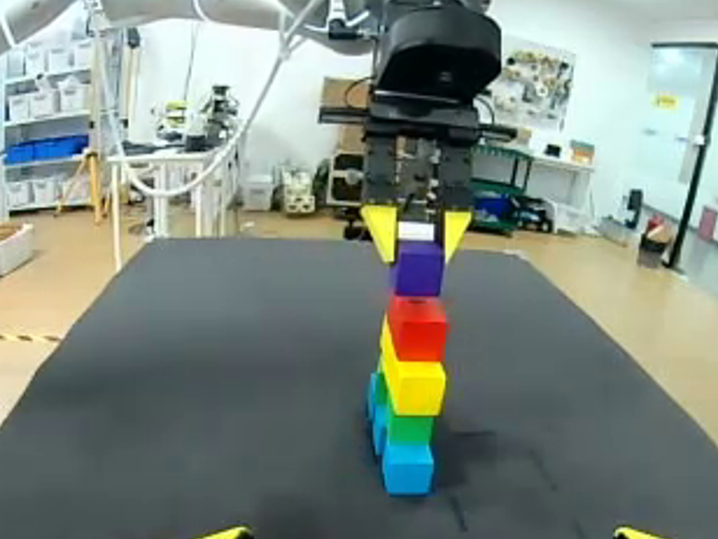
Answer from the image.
**Tell me which of the spot at pixel x=301, y=80 and the spot at pixel x=176, y=285 is more distant from the lens.**
the spot at pixel x=301, y=80

**Tell me which of the spot at pixel x=684, y=346 and the spot at pixel x=313, y=215 is more distant from the lens.**
the spot at pixel x=313, y=215

**Camera-to-spot at pixel x=698, y=19 range, in m?**
3.49 m

**How far into the scene is the spot at pixel x=250, y=190, counting from the camera, in m?**
4.19 m

**If I'm looking through this camera, how far away is the spot at pixel x=546, y=31, in m?**
4.10 m

**For the log: distance between the spot at pixel x=313, y=215 and the spot at pixel x=301, y=80, in m?**
1.21 m

**Distance, the spot at pixel x=546, y=31 to the spot at pixel x=250, y=190, in m?**
3.07 m

